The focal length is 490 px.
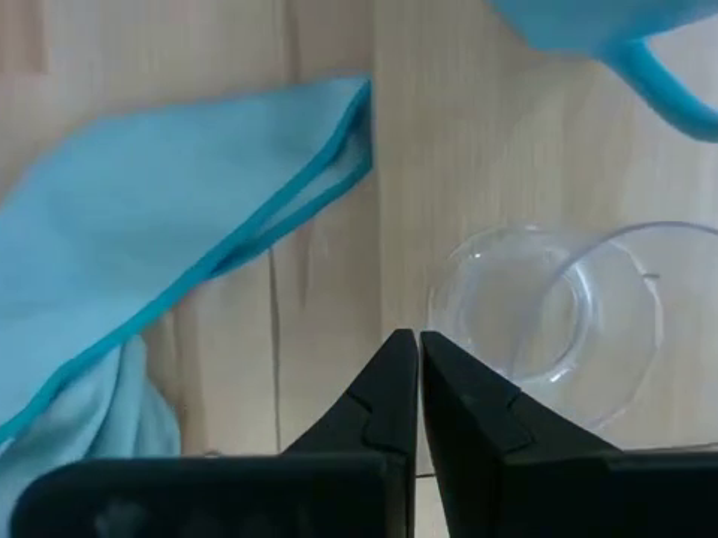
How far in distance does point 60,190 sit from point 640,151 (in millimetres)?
225

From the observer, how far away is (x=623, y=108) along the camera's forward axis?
18.0cm

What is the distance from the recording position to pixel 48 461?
0.185 m

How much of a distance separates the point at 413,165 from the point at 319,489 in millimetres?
154

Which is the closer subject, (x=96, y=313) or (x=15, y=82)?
(x=96, y=313)

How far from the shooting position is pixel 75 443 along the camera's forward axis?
185 mm

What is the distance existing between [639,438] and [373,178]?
15.9cm

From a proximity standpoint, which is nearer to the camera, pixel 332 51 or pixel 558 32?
pixel 558 32

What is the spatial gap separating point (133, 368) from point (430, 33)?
0.172 m

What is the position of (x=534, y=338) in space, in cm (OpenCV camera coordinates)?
(6.8, 2.7, 18.4)

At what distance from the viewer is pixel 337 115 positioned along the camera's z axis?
0.206m

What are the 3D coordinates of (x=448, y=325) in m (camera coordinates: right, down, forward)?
(0.034, 0.021, 0.184)

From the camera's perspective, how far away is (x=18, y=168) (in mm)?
210

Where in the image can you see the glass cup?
[602,329]

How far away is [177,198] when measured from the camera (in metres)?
0.201

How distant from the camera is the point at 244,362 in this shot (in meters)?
0.226

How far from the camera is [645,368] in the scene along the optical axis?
0.631ft
